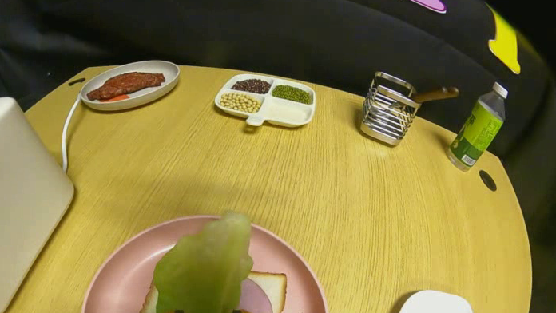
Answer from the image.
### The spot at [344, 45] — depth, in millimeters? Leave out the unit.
515

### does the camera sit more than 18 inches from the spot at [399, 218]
no

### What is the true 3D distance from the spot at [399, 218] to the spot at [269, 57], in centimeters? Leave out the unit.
46.1

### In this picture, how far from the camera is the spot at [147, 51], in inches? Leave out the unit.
22.6

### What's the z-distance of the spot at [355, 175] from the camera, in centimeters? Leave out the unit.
33.7

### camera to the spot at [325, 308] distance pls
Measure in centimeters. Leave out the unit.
16.8

